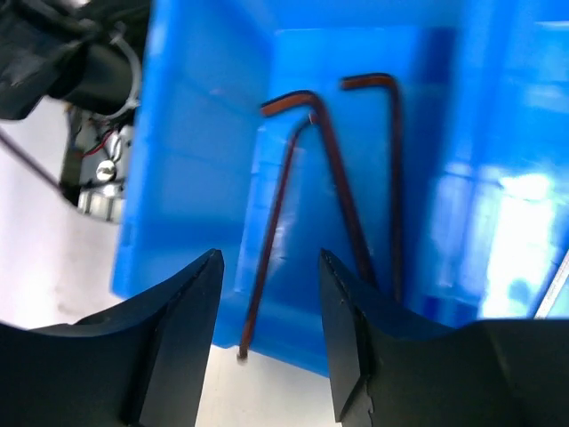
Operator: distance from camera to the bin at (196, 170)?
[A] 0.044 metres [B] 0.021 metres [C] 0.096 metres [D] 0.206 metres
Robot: D
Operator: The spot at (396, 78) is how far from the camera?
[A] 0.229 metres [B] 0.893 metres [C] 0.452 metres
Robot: A
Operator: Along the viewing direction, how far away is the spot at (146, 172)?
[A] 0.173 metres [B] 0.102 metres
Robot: A
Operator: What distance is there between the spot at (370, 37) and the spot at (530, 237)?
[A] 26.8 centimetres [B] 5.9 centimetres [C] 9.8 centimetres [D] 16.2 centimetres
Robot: D
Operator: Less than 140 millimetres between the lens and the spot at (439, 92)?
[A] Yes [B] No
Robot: B
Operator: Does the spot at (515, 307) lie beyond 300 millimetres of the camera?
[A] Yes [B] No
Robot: B
